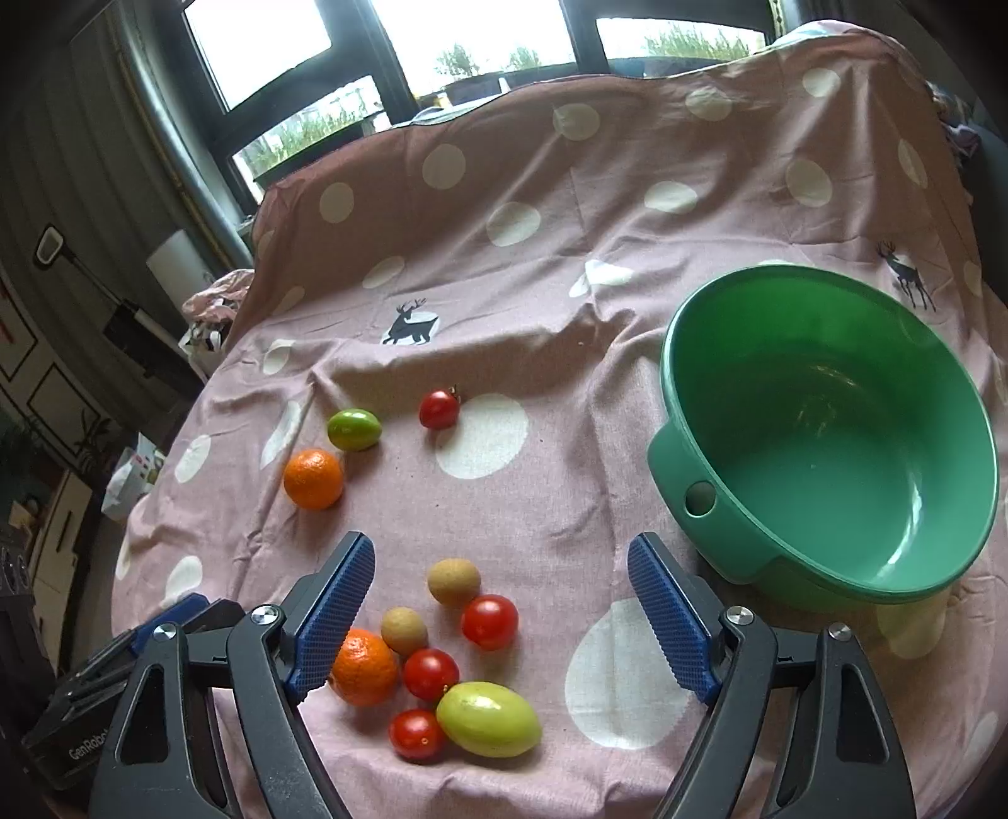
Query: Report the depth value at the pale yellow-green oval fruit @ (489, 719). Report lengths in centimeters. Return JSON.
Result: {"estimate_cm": 12.5}
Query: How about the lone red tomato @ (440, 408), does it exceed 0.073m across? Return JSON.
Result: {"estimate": false}
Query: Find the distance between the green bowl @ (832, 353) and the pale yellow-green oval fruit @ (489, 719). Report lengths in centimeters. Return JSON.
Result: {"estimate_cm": 29.8}
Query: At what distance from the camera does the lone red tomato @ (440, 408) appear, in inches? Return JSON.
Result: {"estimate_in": 10.8}
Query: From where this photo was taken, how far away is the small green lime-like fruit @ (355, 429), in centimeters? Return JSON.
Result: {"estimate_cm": 28.0}
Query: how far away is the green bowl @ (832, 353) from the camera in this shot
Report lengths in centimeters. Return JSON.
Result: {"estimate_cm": 19.4}
